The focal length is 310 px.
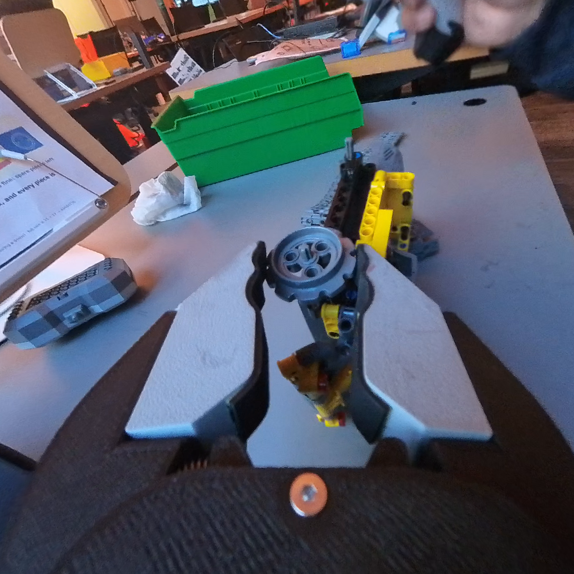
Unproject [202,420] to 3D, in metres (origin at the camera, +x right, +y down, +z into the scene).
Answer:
(-0.017, 0.027, 0.067)

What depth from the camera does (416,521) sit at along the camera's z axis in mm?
47

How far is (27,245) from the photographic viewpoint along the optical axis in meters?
0.305

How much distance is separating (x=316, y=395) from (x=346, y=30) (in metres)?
1.028

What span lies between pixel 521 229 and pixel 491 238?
28 mm

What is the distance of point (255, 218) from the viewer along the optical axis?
15.54 inches

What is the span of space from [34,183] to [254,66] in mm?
662

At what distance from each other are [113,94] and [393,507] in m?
2.332

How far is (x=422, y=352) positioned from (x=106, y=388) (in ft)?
0.246

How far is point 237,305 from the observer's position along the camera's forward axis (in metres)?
0.097

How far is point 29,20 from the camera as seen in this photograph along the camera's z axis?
145.9cm

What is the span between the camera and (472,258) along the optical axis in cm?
25.2

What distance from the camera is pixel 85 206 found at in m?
0.339

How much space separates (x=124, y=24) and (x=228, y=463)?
6479 mm

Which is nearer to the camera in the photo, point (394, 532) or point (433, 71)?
point (394, 532)

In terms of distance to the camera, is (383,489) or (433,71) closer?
(383,489)

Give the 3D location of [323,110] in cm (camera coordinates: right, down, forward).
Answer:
(5.4, -25.4, 44.0)

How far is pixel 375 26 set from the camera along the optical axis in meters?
0.572

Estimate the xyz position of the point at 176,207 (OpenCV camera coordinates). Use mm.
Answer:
(-155, -114, 459)

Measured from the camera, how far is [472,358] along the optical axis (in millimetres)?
75
